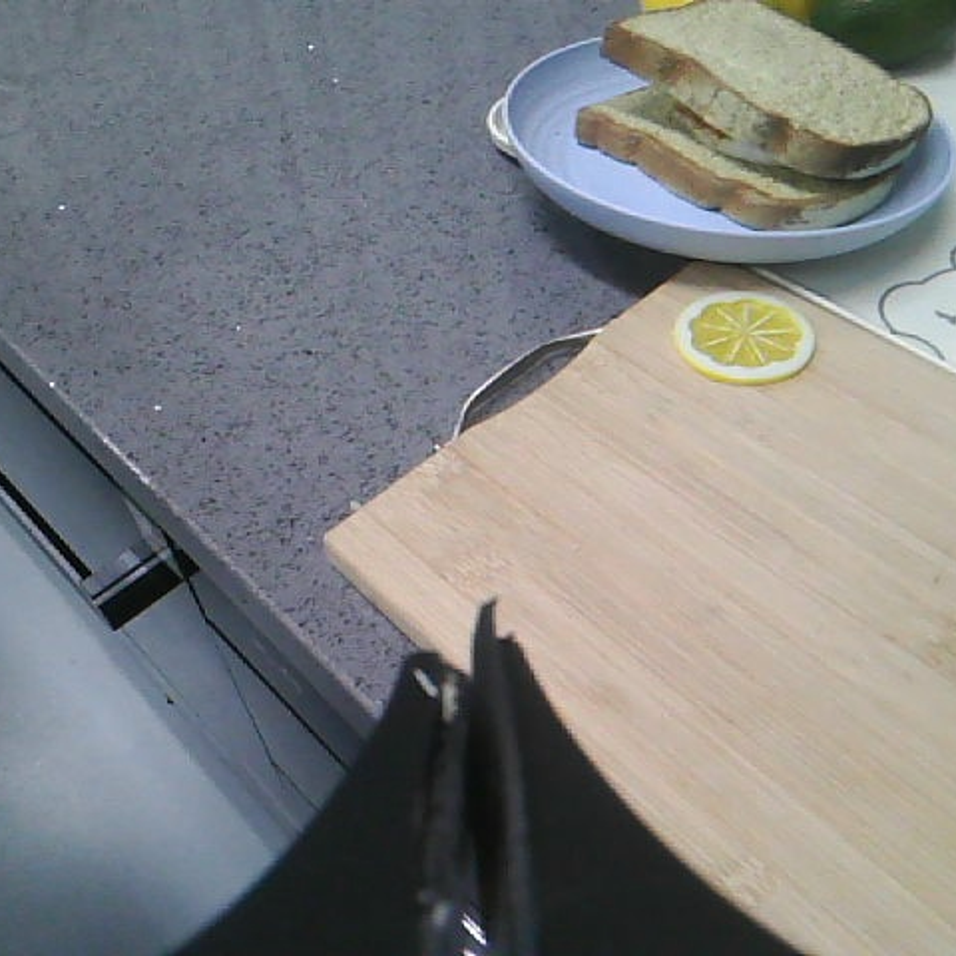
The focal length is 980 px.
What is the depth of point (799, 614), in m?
0.336
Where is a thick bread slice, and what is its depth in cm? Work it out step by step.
Location: (628, 128)
Edges: (581, 113), (862, 213)
Size in the image = sqrt((862 - 581)**2 + (213 - 113)**2) = 298 px
Physical size ~ 15.1 cm
Depth = focal length * physical size / size in the image = 980 * 15.1 / 298 = 49.7 cm
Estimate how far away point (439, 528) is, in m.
0.369
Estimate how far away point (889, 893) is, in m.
0.276
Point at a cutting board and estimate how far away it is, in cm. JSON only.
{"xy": [797, 602], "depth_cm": 33.9}
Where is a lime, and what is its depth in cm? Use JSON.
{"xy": [889, 30], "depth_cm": 56.1}
